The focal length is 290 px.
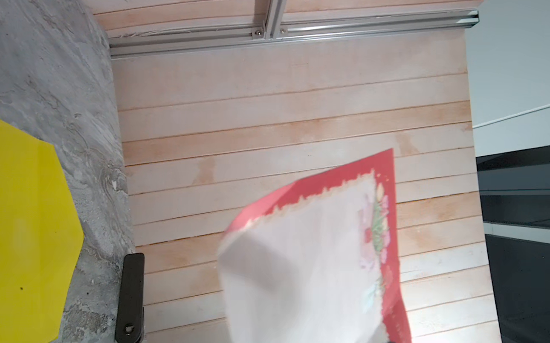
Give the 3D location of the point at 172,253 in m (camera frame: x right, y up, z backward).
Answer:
(-0.258, -0.194, -0.693)

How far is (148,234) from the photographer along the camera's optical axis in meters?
0.69

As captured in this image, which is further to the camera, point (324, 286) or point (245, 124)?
point (245, 124)

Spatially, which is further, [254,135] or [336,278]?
[254,135]

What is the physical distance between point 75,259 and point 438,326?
35.31 inches

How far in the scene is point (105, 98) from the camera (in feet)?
1.87

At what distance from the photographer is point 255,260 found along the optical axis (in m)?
0.09

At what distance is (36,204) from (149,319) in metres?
0.47

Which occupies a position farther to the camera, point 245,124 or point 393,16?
point 393,16

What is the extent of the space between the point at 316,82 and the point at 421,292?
2.022ft

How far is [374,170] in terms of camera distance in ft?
0.49

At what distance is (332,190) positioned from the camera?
12.5cm

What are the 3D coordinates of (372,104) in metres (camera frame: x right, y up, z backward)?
(0.266, 0.167, -0.815)

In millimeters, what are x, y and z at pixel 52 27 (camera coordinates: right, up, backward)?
(-322, 194, -418)

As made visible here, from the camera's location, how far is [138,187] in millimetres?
693

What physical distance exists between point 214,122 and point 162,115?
0.13 meters

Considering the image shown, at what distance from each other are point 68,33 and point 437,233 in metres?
0.94

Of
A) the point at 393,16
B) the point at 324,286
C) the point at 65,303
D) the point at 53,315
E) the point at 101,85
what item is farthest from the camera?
the point at 393,16

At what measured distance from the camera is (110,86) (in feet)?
1.99

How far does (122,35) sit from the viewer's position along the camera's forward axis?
676mm

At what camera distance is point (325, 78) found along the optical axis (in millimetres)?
796

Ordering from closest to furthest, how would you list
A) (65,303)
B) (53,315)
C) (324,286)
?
(324,286) → (53,315) → (65,303)

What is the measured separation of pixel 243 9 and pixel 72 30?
1.166 feet
